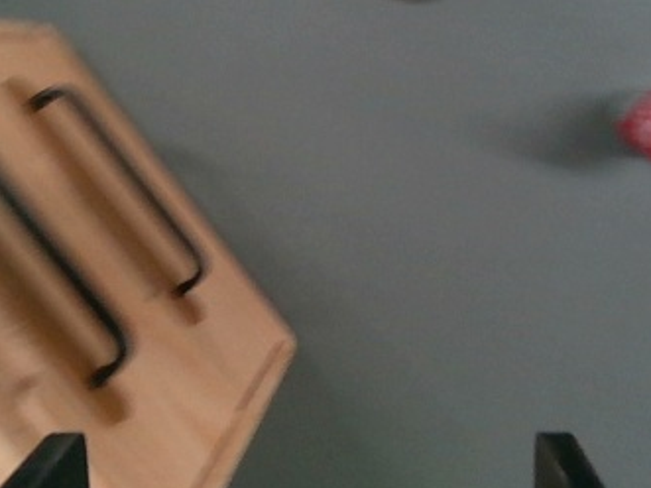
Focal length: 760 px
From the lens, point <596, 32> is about 568 mm away.
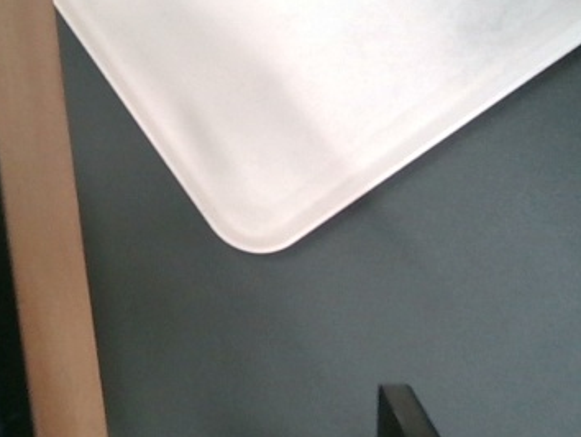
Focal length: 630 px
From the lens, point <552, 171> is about 348 mm away.
